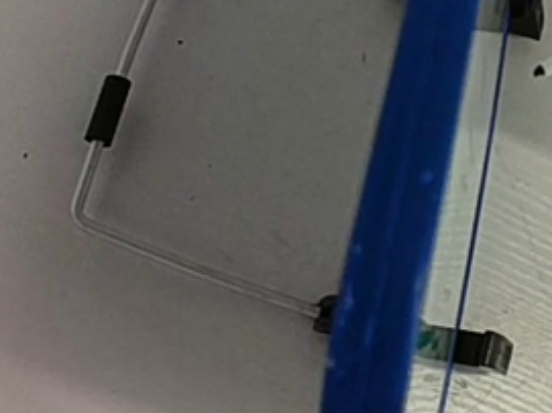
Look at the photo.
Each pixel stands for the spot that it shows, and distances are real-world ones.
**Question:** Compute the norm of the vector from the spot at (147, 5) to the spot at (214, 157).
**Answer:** The actual distance between the spot at (147, 5) and the spot at (214, 157) is close to 0.075 metres.

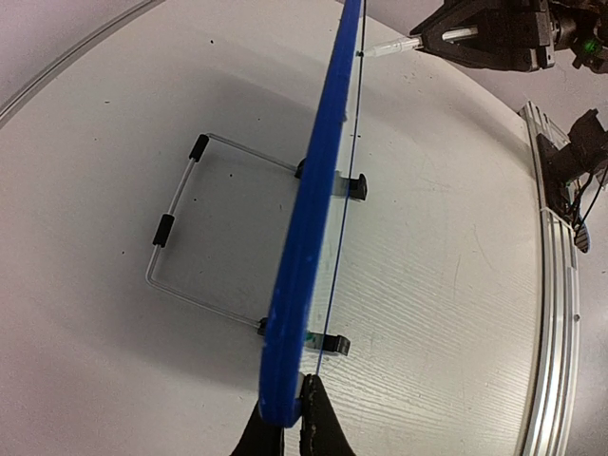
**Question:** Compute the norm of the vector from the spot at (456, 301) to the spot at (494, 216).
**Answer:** The actual distance between the spot at (456, 301) and the spot at (494, 216) is close to 0.156 metres.

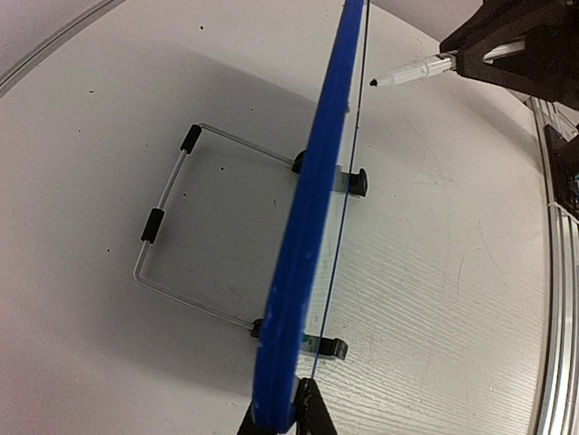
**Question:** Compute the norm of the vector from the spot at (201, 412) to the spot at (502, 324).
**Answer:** The actual distance between the spot at (201, 412) and the spot at (502, 324) is close to 0.315 metres.

